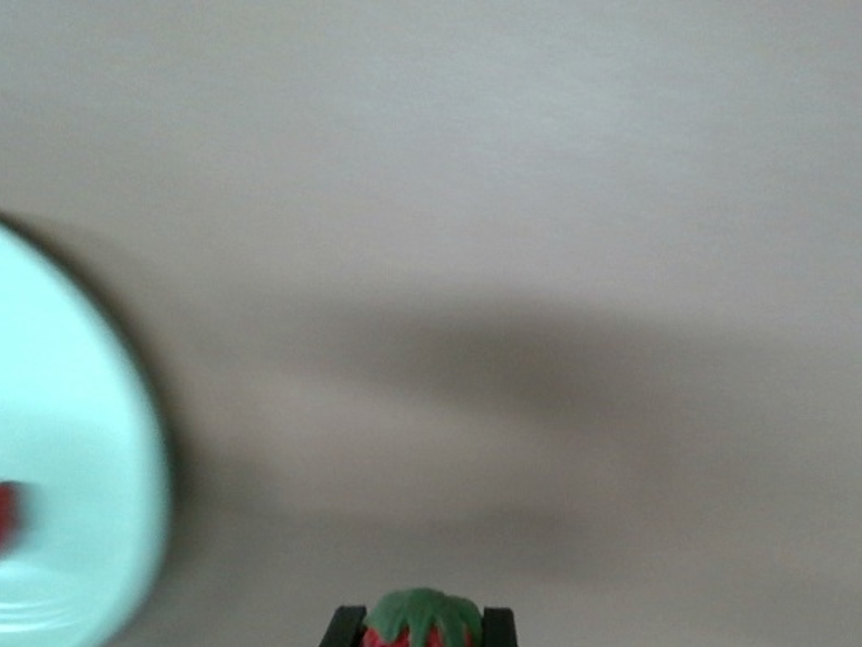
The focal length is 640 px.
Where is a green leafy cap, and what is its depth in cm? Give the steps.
Pixel: (412, 609)
Edges: (374, 629), (481, 625)
Span in the image = √((481 - 374)² + (629 - 625)²) = 107 px
Actual span ≈ 2.4 cm
Distance = focal length · actual span / span in the image = 640 · 2.4 / 107 = 14.4 cm
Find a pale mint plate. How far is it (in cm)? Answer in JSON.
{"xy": [40, 403], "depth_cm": 24.8}
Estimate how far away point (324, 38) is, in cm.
20.5
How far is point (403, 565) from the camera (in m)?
0.258
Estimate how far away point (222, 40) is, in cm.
20.9
